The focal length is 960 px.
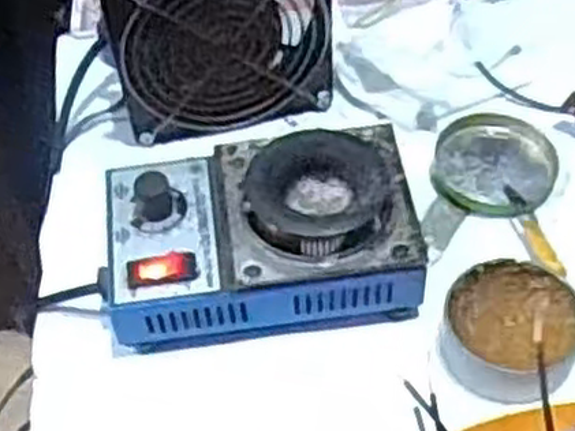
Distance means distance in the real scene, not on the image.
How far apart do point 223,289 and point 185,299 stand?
0.061ft

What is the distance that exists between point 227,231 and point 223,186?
0.092ft

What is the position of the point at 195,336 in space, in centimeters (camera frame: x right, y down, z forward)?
(-4.4, 5.8, 45.8)

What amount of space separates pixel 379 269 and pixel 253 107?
6.10 inches

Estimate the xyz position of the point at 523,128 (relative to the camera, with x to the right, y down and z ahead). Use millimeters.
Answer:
(131, -48, 539)

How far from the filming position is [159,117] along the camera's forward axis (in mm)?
548

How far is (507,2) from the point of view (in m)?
0.62

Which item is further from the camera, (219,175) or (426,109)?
(426,109)

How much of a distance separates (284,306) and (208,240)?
49 mm

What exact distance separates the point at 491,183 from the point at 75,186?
23.1 centimetres

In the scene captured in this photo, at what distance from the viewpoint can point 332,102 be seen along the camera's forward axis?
1.879ft

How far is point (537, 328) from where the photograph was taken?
44.8cm

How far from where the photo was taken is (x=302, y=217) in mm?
453

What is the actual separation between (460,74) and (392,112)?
50 millimetres

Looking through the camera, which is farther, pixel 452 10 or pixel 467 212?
pixel 452 10

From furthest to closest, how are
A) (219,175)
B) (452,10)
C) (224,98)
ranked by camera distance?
(452,10), (224,98), (219,175)

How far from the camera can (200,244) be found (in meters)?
0.46

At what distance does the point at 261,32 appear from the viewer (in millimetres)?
531

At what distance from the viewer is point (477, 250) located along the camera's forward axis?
49.5 cm

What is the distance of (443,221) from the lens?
51.0 cm

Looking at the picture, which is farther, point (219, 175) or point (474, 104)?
point (474, 104)

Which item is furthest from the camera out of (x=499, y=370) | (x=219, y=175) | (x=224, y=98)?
(x=224, y=98)

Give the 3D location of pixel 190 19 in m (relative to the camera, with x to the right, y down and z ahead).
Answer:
(-0.051, -0.103, 0.512)
